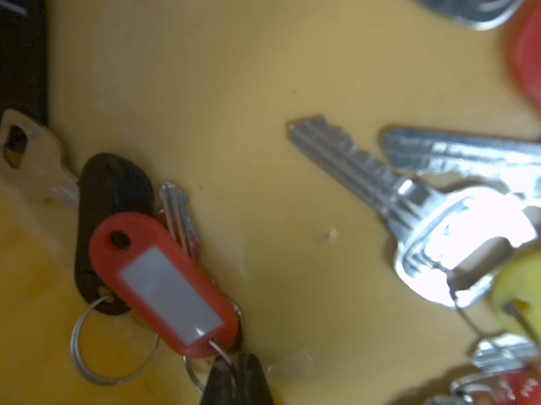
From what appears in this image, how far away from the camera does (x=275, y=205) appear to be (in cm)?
7.7

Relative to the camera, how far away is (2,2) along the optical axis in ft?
0.214

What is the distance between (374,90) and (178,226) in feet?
0.183

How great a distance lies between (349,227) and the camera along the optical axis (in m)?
0.076

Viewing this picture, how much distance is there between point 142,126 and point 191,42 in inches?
0.91

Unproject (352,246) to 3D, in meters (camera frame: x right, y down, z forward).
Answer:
(0.019, 0.010, 0.077)

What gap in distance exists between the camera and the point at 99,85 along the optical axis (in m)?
0.073

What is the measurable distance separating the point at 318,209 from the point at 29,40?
0.259 feet

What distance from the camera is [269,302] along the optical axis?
87 millimetres

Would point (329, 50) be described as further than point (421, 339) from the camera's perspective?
No

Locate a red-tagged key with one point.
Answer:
[162,281]

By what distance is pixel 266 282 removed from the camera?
85mm

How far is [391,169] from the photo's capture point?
0.229ft

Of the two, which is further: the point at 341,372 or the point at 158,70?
the point at 341,372

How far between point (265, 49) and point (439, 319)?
0.232 feet

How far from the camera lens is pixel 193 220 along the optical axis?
0.082 meters

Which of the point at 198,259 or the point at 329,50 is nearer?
the point at 329,50

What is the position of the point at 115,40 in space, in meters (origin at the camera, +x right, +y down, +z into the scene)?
(-0.036, -0.036, 0.068)
